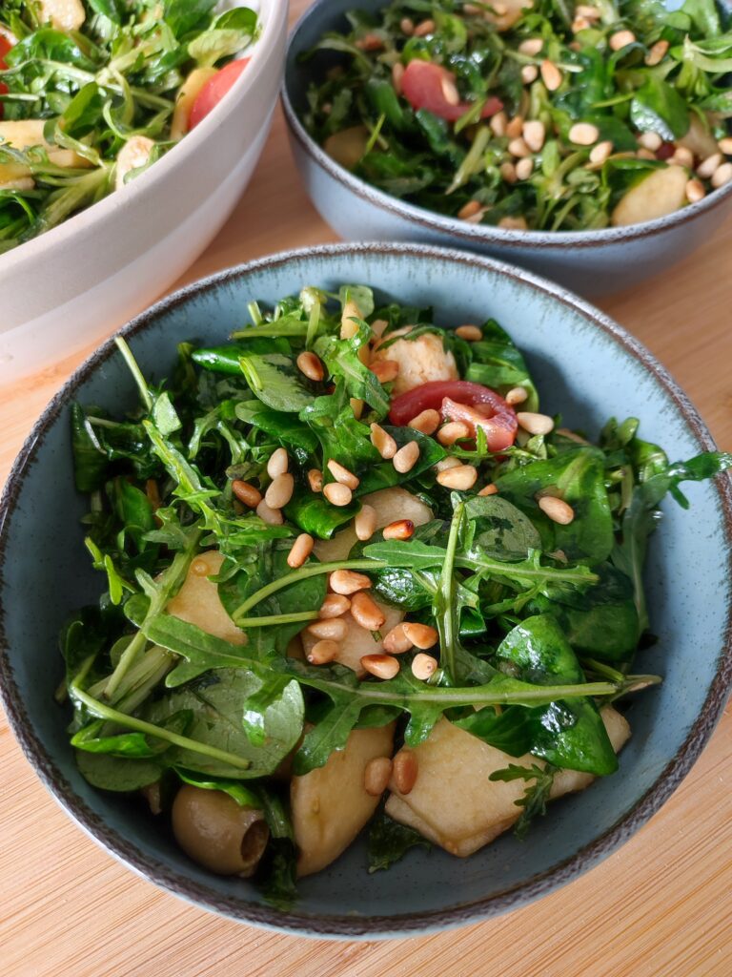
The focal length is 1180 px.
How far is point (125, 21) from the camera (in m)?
0.382
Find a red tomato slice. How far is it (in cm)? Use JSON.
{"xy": [460, 408], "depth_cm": 30.9}
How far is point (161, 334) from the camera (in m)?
0.315
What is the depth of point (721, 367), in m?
0.372
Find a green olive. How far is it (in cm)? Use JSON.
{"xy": [218, 830], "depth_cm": 25.9}
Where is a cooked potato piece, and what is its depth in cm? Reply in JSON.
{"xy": [471, 788], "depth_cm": 27.0}
